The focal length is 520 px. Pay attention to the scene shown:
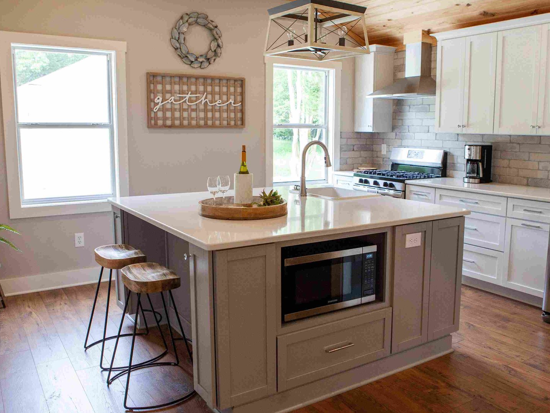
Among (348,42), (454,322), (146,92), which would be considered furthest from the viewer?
(348,42)

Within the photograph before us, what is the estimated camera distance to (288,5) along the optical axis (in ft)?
8.63

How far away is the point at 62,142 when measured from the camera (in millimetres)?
4571

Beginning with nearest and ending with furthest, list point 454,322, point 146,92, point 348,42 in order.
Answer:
point 454,322
point 146,92
point 348,42

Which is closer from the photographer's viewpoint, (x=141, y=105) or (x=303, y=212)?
(x=303, y=212)

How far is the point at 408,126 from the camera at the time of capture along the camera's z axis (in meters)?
5.85

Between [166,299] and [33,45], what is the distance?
235 cm

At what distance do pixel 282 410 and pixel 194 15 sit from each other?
3.63 meters

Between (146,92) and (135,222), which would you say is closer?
(135,222)

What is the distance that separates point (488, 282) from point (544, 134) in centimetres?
132

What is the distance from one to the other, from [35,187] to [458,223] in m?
3.46

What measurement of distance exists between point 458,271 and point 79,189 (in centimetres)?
329

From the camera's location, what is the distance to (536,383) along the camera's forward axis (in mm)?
2811

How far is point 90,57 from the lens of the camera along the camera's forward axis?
180 inches

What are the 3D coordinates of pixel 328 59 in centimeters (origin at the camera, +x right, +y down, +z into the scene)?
(33, -90, 314)

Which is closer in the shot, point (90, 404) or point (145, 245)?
point (90, 404)

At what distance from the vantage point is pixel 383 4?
5062mm

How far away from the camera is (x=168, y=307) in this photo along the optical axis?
3.59 meters

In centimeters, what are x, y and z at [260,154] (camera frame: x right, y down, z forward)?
(-14, -54, 543)

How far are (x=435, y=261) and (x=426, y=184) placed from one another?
188 centimetres

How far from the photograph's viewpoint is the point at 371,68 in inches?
226

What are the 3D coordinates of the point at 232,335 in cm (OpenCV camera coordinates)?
(-19, 58, 235)

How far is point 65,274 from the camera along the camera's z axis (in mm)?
4584
